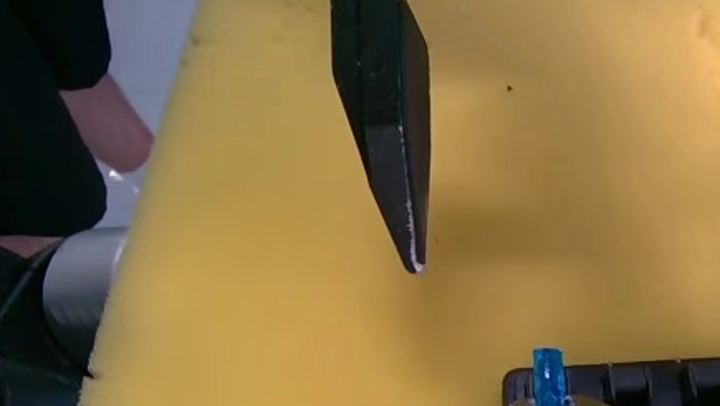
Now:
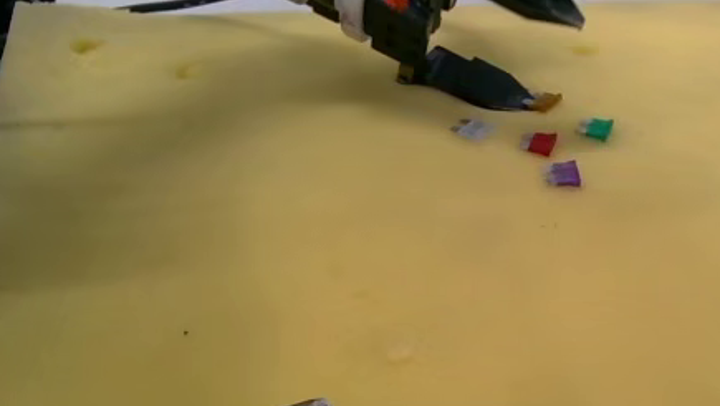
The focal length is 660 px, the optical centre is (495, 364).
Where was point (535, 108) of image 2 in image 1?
out of view
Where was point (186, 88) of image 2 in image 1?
out of view
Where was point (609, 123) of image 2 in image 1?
out of view
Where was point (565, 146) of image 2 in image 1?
out of view
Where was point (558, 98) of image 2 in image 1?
out of view
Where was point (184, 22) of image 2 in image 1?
out of view
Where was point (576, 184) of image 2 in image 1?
out of view
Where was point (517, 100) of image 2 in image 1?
out of view
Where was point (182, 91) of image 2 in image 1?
out of view
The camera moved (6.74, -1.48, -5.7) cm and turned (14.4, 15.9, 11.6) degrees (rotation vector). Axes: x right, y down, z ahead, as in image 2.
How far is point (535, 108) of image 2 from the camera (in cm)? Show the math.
Same point in image 1: out of view, so can't triangulate
Depth ≈ 39.2 cm
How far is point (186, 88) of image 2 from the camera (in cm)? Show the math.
Same point in image 1: out of view, so can't triangulate
Depth ≈ 36.9 cm
